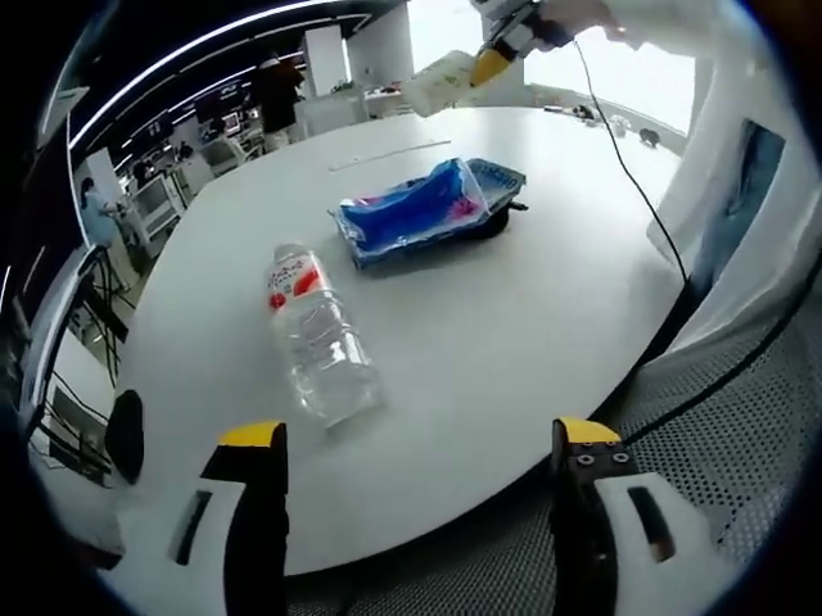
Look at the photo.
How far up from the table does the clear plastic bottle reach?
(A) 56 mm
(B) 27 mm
A
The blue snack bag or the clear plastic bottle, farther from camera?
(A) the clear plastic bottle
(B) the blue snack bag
B
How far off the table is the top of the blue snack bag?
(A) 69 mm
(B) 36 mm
A
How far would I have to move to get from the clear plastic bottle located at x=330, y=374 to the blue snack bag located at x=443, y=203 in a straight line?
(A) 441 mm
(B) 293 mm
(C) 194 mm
C
